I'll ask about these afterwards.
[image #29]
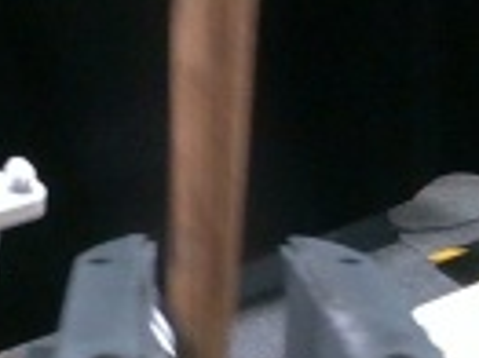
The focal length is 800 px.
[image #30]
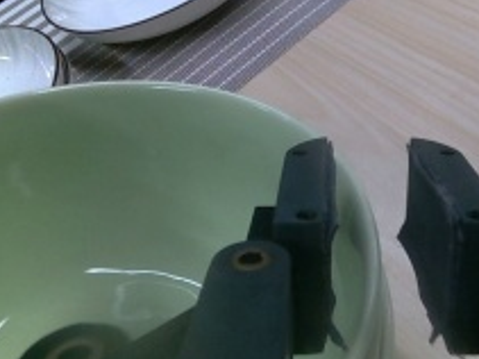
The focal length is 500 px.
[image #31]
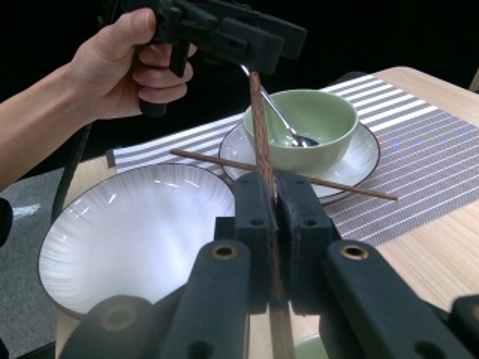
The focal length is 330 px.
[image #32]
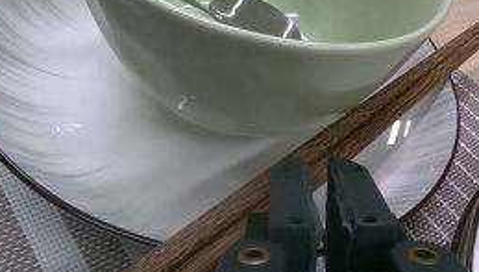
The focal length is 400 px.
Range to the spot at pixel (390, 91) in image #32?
0.15 meters or so.
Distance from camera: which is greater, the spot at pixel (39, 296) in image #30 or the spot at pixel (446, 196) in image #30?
The spot at pixel (39, 296) in image #30 is farther.
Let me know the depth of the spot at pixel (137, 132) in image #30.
Somewhere near 0.18 meters.
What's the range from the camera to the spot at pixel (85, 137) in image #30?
Looks like 0.19 meters.
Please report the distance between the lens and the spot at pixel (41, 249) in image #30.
0.19 meters, roughly.
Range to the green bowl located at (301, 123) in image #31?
It's roughly 0.40 meters from the lens.
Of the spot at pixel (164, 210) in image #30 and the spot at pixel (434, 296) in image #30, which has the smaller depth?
That's the spot at pixel (434, 296) in image #30.
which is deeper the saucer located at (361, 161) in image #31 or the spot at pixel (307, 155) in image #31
The farther one is the saucer located at (361, 161) in image #31.
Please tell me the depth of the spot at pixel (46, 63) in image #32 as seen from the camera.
The depth is 0.16 meters.
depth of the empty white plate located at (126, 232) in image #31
Maybe 0.33 meters.
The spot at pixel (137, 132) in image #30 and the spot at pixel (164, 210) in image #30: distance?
About 0.03 meters apart.
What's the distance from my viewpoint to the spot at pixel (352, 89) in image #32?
It's about 0.11 meters away.
